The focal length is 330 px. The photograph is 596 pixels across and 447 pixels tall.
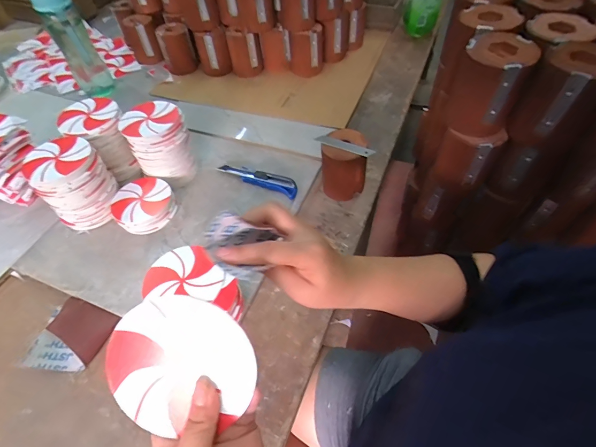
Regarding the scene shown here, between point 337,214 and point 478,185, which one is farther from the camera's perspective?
point 337,214

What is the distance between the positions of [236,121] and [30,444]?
627mm

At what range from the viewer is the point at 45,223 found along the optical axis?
595mm

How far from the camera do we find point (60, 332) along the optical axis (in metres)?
0.461

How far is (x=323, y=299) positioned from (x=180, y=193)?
1.413ft

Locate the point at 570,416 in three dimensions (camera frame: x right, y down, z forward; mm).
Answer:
(136, 96, 166)

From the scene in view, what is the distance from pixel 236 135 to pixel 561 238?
0.614 metres

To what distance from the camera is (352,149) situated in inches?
21.05

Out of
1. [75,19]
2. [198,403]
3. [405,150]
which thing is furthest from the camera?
[405,150]

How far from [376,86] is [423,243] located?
43.8cm

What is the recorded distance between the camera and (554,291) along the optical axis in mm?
234

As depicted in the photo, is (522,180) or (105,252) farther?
(105,252)

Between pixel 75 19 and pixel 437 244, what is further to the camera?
pixel 75 19

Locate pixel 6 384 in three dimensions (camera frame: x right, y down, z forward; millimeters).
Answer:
(-393, 217, 448)

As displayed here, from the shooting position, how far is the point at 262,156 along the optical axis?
66.2 centimetres

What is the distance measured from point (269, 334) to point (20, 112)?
0.826 meters

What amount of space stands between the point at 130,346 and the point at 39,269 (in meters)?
0.441

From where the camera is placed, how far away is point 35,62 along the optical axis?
0.929 meters

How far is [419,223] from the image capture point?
61.4 cm

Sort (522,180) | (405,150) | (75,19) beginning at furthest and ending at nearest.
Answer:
(405,150) > (75,19) > (522,180)

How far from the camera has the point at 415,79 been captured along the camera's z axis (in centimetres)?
82.0

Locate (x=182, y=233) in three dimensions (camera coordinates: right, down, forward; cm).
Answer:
(-19.7, 1.8, 56.8)

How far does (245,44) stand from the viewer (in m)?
0.797
